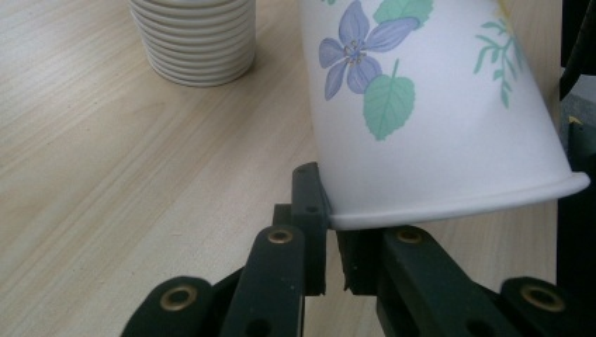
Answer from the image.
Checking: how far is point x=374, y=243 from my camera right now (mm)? 77 mm
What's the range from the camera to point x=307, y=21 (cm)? 9.0 cm
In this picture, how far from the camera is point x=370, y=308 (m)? 0.140 m
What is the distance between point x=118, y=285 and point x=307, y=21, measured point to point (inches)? 5.2 in
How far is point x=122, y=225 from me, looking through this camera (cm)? 14.5 cm
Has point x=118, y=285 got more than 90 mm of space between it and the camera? yes
